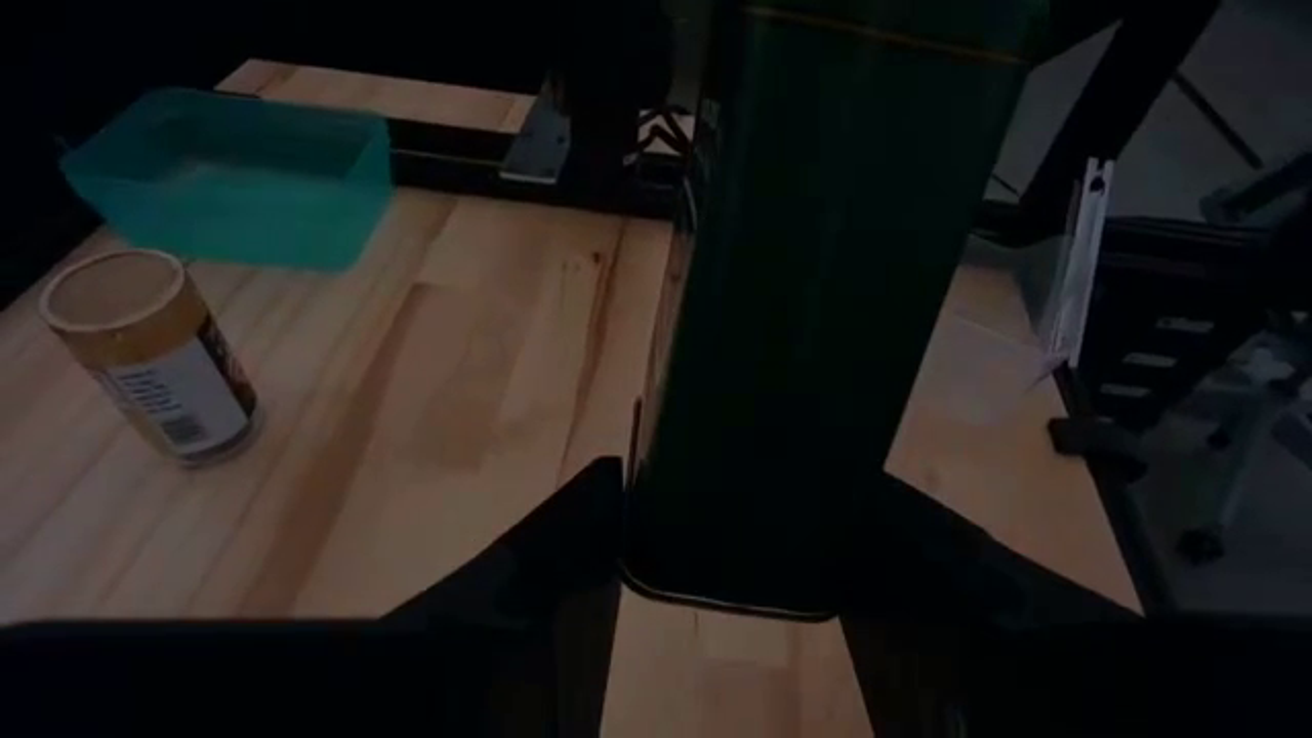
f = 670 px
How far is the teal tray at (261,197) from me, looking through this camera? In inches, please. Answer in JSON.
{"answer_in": 17.7}
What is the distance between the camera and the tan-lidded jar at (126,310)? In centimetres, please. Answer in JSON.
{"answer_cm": 30.4}
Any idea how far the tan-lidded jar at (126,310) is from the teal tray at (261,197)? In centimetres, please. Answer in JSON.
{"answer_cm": 17.4}
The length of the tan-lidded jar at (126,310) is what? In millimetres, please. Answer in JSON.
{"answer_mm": 119}
